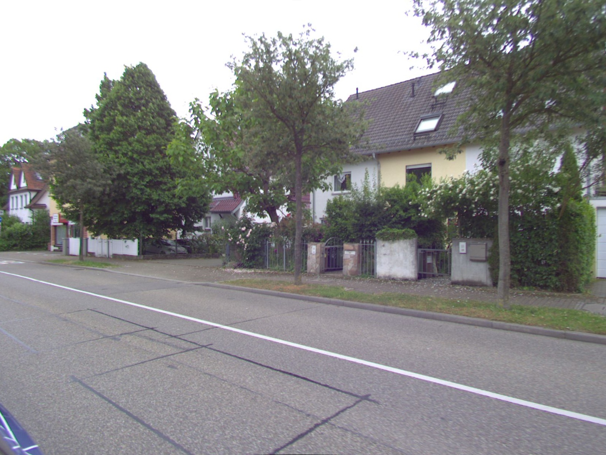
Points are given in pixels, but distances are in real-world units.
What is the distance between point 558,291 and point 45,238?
156ft

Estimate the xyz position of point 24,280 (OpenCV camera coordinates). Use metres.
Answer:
(-9.50, 1.76, 12.78)

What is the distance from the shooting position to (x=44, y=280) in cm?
1281

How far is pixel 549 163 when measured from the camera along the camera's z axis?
9124 millimetres

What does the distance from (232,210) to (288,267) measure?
583 inches

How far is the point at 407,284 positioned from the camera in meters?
10.2

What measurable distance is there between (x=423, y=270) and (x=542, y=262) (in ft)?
9.40

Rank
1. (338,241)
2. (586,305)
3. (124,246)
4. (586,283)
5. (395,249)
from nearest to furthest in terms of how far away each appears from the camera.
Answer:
(586,305) < (586,283) < (395,249) < (338,241) < (124,246)

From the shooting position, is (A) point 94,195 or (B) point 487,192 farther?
(A) point 94,195

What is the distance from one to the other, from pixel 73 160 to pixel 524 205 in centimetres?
2057

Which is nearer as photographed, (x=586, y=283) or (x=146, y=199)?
(x=586, y=283)

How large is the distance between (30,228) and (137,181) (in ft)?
96.0

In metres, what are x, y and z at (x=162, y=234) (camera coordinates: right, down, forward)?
(-8.54, 0.41, 22.90)

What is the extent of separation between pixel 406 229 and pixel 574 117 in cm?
465

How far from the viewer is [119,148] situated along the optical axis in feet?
67.8

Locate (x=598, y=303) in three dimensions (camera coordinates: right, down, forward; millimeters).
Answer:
(5576, 1385, 7177)

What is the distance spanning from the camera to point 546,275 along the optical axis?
8.97m

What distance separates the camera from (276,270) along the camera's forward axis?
1422cm

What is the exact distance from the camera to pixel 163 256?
22459 millimetres

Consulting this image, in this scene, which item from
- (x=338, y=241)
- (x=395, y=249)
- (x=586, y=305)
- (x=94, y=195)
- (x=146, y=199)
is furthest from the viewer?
(x=146, y=199)

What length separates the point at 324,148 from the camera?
994 centimetres

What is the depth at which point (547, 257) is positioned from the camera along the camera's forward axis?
30.2 ft

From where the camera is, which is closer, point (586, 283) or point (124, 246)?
point (586, 283)
